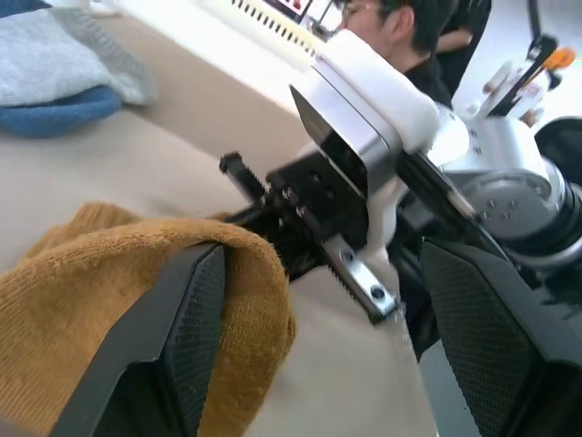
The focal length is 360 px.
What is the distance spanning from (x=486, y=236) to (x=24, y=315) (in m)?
0.137

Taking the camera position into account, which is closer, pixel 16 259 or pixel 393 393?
pixel 16 259

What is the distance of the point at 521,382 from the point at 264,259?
62 mm

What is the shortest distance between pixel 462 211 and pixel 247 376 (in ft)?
0.266

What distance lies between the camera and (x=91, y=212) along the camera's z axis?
0.141 meters

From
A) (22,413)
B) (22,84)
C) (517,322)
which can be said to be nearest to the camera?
(517,322)

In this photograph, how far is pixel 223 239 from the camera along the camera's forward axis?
0.098 metres

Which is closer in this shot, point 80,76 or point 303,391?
point 303,391

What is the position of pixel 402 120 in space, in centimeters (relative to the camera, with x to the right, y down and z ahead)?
(3.3, -3.0, 10.3)

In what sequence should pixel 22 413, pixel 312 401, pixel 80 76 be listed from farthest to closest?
pixel 80 76 > pixel 312 401 > pixel 22 413

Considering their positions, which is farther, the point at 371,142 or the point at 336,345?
the point at 336,345

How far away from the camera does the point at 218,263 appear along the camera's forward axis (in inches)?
3.72

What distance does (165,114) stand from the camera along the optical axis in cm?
29.2

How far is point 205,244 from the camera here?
98 mm

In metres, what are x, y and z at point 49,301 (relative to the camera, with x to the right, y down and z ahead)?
(-0.067, 0.022, 0.099)

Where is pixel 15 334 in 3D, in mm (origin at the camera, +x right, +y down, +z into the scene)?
(-74, 30, 97)

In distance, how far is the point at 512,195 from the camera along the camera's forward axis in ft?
0.685

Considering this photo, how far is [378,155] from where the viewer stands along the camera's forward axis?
10.6 cm

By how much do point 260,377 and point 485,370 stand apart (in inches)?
2.30

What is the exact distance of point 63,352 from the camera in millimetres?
103

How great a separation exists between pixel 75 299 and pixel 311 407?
0.347 ft

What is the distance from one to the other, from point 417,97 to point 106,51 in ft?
0.810

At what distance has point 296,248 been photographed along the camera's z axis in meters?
0.156
